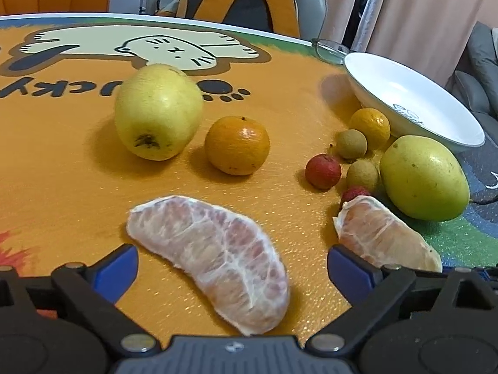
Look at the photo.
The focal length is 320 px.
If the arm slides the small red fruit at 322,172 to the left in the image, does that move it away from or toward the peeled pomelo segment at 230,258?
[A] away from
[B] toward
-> B
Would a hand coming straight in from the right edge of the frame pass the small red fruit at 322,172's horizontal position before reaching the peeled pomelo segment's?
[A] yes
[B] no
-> A
